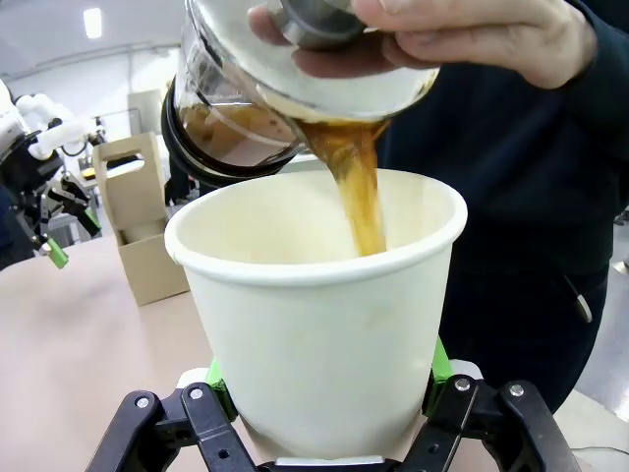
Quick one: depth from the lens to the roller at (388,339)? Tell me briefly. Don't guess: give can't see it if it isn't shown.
can't see it

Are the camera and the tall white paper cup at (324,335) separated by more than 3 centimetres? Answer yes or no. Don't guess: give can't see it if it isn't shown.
Yes.

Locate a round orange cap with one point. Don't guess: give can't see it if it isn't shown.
can't see it

